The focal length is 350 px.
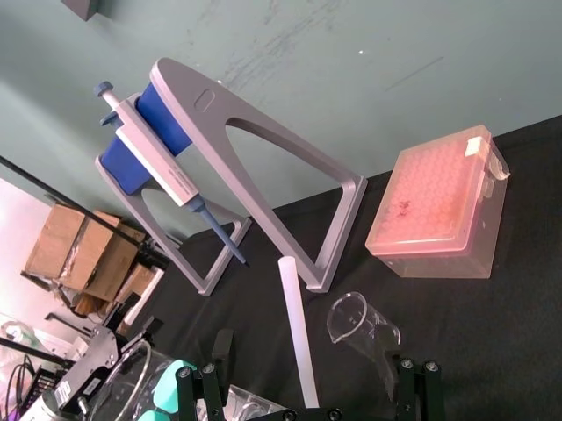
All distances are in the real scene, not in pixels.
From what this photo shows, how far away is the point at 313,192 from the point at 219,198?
1.400ft

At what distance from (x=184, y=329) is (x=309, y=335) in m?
0.31

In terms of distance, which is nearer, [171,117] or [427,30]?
[171,117]

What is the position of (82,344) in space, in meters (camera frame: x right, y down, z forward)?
(-0.815, 0.518, 1.381)

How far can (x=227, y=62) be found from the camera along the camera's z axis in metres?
0.75

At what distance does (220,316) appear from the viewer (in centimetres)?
52.2

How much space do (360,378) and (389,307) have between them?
0.07 meters

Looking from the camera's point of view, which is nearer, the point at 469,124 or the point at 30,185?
the point at 469,124

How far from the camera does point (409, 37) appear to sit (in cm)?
56.0

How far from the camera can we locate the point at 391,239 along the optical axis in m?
0.28

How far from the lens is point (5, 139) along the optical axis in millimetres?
1628

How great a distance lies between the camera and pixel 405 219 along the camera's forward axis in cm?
27.9

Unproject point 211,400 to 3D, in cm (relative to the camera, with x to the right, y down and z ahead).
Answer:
(-3.0, 7.6, 14.1)

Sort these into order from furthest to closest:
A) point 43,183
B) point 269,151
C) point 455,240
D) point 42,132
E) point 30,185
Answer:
point 30,185 > point 42,132 > point 43,183 > point 269,151 > point 455,240

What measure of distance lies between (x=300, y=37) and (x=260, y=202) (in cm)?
43.2

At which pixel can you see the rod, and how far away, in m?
(296, 337), 0.152 m

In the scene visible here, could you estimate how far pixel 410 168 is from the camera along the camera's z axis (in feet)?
1.03

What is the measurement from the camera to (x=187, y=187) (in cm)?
37.6
